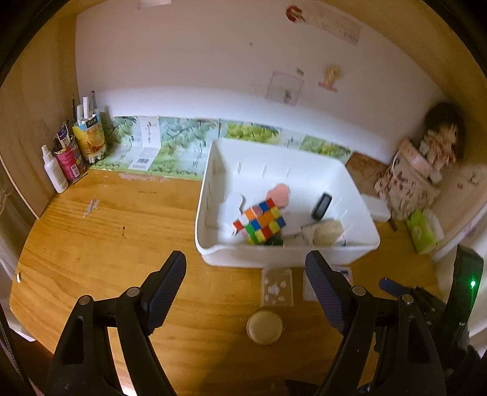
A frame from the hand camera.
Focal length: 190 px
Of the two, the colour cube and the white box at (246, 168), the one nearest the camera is the colour cube.
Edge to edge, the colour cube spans 7 cm.
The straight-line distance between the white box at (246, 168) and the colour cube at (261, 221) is 18 cm.
